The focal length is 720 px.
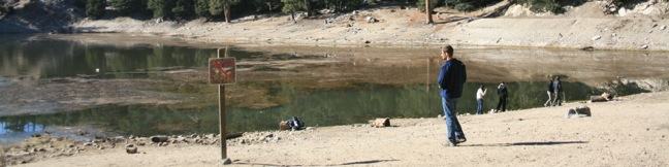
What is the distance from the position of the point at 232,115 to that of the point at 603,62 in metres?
31.2

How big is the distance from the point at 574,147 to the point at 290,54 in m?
49.7

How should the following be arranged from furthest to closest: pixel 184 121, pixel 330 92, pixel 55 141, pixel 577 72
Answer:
pixel 577 72 → pixel 330 92 → pixel 184 121 → pixel 55 141

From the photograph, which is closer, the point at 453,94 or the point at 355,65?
the point at 453,94

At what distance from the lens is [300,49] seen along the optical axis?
67.8 meters

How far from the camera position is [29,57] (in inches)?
2581

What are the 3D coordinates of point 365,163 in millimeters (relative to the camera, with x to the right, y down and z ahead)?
(579, 1471, 13281)

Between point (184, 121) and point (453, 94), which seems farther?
point (184, 121)

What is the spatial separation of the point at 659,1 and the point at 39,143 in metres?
59.8

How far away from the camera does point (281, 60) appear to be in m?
56.1

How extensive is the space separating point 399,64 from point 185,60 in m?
18.6

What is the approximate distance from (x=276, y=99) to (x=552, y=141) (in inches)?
787

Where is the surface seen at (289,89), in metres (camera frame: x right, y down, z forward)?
(-2.33, 0.29, 37.47)

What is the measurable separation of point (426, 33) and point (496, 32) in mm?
7838

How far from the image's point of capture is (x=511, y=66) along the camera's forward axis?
48312 mm

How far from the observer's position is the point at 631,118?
18.3m

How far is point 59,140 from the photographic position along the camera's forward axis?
22469 millimetres

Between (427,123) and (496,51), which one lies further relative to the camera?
(496,51)

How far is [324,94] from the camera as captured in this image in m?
35.0

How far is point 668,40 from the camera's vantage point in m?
57.2

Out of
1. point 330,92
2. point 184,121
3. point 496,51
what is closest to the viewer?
point 184,121

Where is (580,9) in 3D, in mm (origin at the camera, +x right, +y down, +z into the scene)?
(23926, -7173, 70188)

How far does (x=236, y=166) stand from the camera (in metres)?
13.5
